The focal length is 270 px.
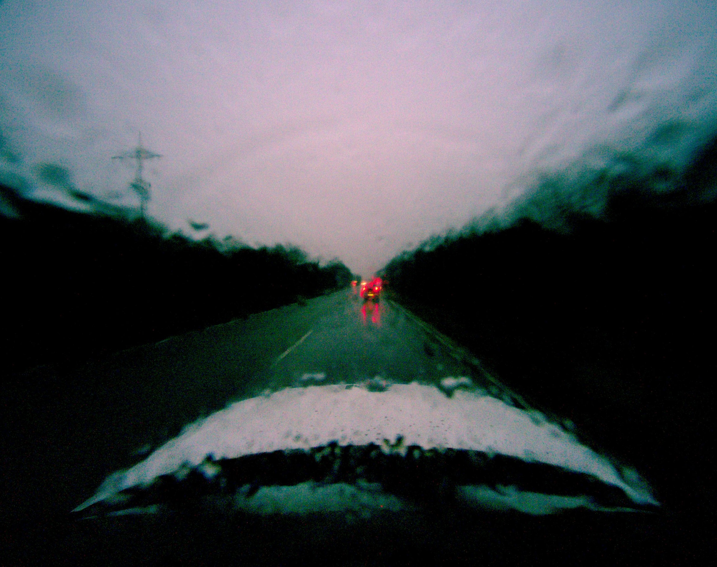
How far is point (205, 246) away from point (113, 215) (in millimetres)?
5910

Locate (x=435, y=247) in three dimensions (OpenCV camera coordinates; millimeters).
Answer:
(6555, -3060, 24379)

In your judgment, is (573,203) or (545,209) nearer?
(573,203)

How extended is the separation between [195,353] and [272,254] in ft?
80.1

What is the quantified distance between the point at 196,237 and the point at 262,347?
1823cm

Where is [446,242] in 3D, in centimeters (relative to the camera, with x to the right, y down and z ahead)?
(887, -417, 2872)

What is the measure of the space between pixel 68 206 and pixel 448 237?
1102 inches

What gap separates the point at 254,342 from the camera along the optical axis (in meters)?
7.11

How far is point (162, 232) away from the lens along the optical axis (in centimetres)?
1746

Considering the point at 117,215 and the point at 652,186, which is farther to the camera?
the point at 117,215

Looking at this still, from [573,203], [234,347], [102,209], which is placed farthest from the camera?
[102,209]

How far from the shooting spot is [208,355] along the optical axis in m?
5.92

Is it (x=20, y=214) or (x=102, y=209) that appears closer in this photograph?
(x=20, y=214)

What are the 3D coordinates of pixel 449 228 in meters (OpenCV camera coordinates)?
(9.31, -5.66, 28.91)

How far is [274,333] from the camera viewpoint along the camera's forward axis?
8251 mm

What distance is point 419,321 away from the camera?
35.6ft

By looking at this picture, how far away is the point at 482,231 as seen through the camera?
68.9ft

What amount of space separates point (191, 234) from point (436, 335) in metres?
20.8

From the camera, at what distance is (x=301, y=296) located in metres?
35.0

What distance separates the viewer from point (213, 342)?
6990 millimetres

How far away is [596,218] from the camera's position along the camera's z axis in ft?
31.1

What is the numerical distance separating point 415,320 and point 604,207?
23.6ft

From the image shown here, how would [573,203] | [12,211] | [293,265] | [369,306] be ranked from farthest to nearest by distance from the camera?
[293,265]
[369,306]
[573,203]
[12,211]
